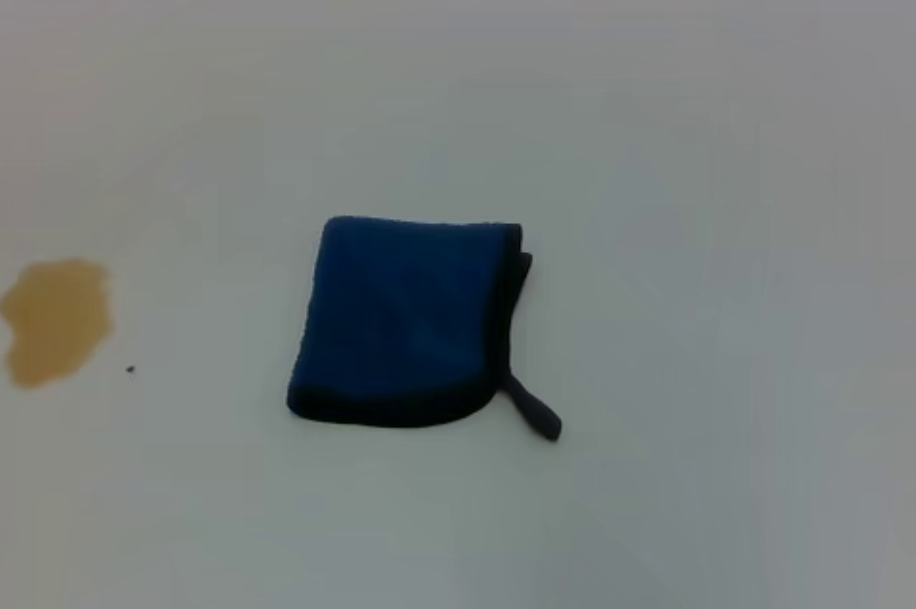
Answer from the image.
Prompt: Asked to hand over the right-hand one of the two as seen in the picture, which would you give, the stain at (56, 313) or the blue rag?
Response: the blue rag

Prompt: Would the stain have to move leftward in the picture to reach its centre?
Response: no

